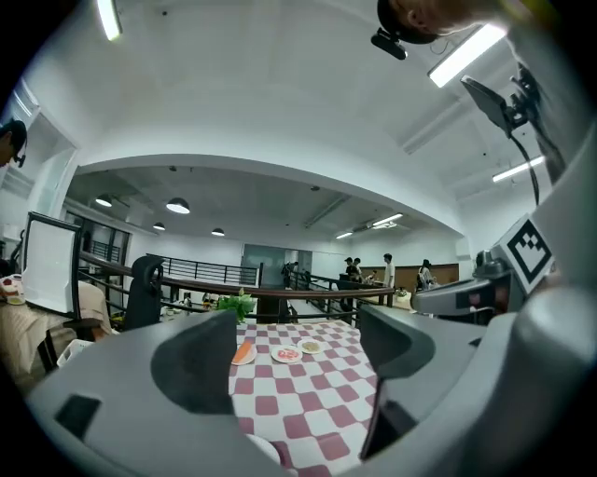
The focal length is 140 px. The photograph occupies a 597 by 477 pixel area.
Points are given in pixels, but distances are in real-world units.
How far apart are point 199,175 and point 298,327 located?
4294mm

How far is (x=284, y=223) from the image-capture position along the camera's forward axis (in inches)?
241.35

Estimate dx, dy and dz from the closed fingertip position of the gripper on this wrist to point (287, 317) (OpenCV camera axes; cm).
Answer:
(-10.7, 60.7, 99.7)

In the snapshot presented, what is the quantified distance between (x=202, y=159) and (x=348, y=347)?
6.417ft

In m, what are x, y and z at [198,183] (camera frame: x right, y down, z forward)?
(-2.999, -1.692, 3.484)

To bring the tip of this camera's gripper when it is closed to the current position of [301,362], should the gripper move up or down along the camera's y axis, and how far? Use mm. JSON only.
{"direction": "down", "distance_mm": 515}

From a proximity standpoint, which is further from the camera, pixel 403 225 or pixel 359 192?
pixel 403 225

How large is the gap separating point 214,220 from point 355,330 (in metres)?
6.289

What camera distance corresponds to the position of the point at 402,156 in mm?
2011

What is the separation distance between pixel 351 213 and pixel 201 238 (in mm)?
6151

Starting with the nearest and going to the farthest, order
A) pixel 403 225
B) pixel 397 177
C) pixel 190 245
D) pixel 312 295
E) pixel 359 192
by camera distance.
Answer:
pixel 312 295 < pixel 359 192 < pixel 397 177 < pixel 403 225 < pixel 190 245

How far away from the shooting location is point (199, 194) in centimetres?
406.7

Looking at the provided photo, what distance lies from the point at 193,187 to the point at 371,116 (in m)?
4.970

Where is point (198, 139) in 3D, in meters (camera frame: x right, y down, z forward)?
(-1.058, -1.057, 1.096)

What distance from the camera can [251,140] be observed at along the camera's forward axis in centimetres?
125.3

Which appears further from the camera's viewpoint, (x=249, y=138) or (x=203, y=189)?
(x=203, y=189)

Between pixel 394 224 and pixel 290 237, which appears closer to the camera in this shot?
pixel 394 224

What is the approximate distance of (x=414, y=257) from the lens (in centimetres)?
418.0

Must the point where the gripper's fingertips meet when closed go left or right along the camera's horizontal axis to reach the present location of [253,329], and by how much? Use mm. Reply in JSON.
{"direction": "left", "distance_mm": 314}

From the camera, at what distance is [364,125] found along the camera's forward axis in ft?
6.042

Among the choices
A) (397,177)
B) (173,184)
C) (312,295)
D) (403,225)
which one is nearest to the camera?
(312,295)

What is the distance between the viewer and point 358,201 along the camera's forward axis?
4.235 meters

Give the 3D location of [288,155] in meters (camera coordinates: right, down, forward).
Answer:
(-0.111, -0.884, 1.330)

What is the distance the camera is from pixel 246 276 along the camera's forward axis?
6.089 metres

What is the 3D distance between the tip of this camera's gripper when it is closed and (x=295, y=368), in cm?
62.7

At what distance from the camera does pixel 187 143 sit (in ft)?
3.468

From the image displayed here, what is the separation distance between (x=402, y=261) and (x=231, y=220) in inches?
274.50
